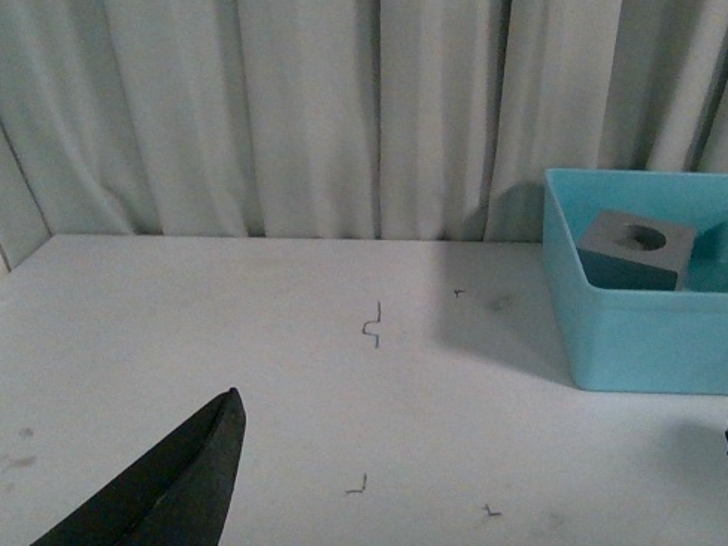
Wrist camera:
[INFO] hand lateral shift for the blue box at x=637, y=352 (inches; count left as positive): -6
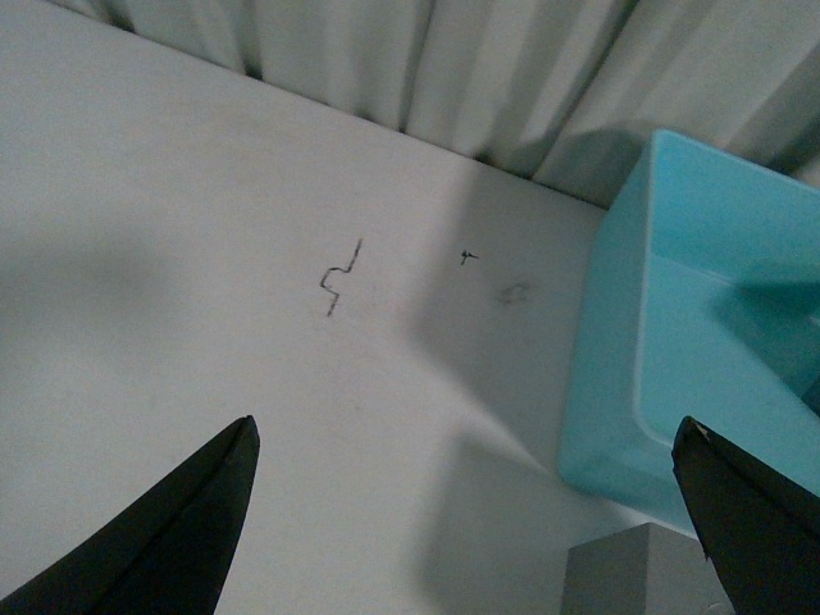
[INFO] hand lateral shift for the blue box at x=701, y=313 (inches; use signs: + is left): -9
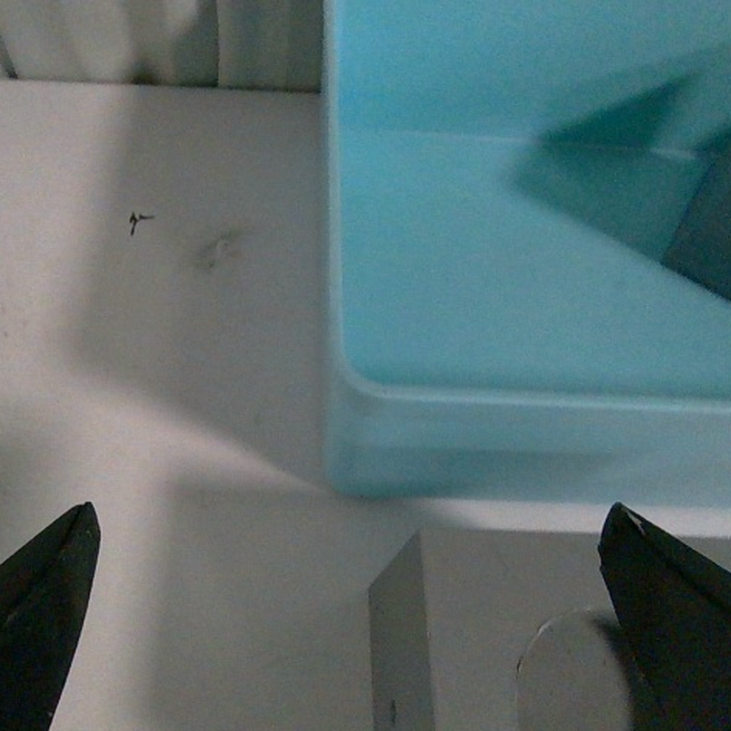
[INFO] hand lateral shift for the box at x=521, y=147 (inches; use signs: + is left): -5
